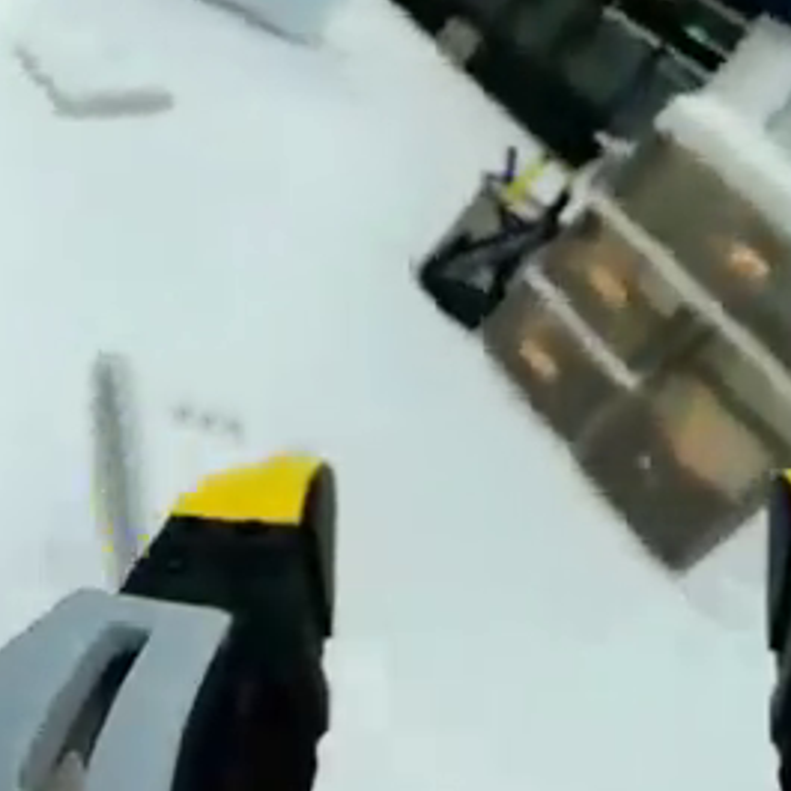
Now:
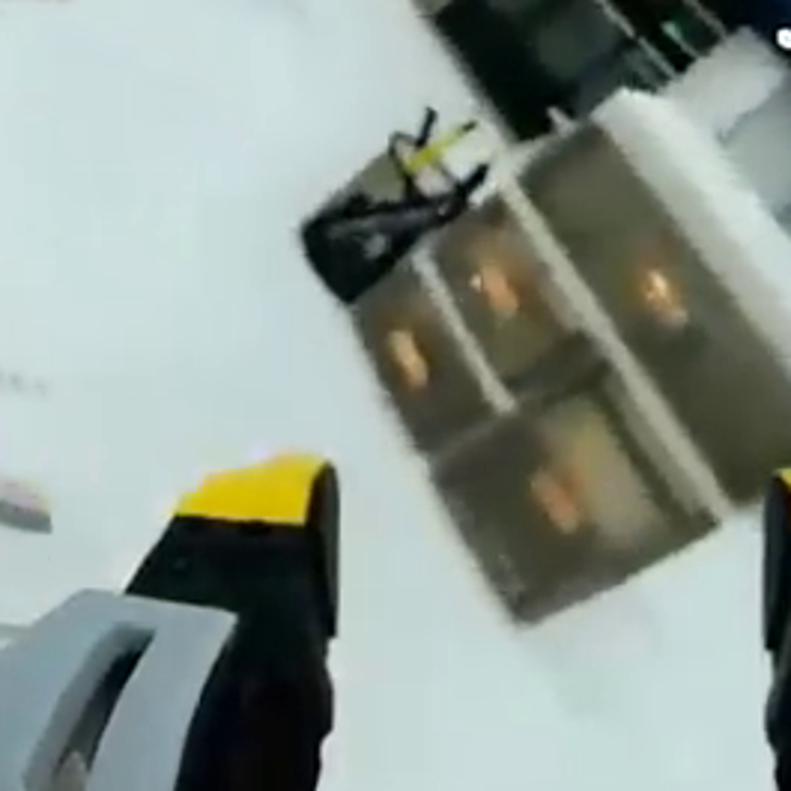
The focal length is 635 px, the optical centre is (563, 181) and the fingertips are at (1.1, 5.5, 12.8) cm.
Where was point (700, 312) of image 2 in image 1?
[782, 271]
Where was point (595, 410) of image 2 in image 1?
[697, 377]
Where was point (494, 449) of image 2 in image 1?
[624, 423]
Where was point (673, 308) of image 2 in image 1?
[759, 273]
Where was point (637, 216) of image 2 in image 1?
[716, 204]
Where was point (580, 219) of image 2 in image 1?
[665, 215]
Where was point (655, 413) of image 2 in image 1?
[762, 362]
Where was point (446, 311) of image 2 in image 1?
[564, 314]
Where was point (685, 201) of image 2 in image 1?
[756, 184]
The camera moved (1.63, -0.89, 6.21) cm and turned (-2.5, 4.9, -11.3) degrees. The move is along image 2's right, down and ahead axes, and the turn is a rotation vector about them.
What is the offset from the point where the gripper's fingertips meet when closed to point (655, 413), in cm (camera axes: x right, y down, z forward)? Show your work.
Match in image 1: (762, 362)
Lens distortion: noticeable, but triangulation still works here
Without the rotation = (762, 362) rotated by (2.5, -4.9, 11.3) degrees = (667, 358)
Disparity in y = 358 - 413 = -55 px
Pixels from centre = 358 - 181 = 177 px
Depth = (focal length × move down - pixels from centre × move ahead) / disparity = (635 × (-0.89) - 177 × 6.21) / (-55) = (-565.15 - 1099.17) / (-55) = -1664.32 / (-55) = 30.3 cm
Right of the camera ≈ 4.6 cm
Down from the camera ≈ 11.7 cm
From the fingertips = (right, down, depth) - fingertips = (4.6, 11.7, 30.3) - (1.1, 5.5, 12.8) = (3.5, 6.2, 17.5) cm
If I closed now, would that point be between the fingertips? no
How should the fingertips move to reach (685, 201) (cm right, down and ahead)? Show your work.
Match in image 1: (756, 184)
Lens distortion: too large to triangulate
Estimated depth ≈ 32.4 cm
Right of the camera = (x - centre x) × depth / focal length = (685 - 563) × 32.4 / 635 = 6.2 cm
Down from the camera = (y - centre y) × depth / focal length = (201 - 181) × 32.4 / 635 = 1.0 cm
From the fingertips = (right, down, depth) - fingertips = (6.2, 1.0, 32.4) - (1.1, 5.5, 12.8) = (5.1, -4.5, 19.6) cm
If I closed now, would that point be between the fingertips? no
